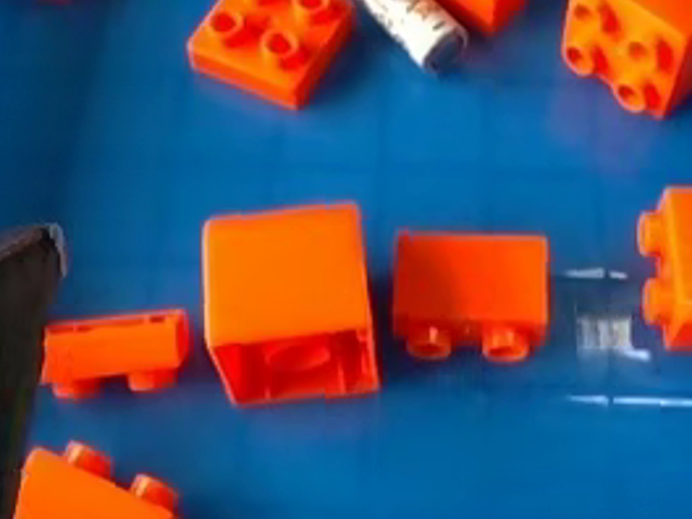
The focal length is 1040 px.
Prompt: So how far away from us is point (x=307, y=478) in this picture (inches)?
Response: 7.7 in

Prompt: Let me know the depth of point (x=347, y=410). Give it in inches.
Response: 7.9 in

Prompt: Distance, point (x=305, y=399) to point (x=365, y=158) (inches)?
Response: 2.2 in

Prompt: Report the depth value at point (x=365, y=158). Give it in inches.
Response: 9.0 in

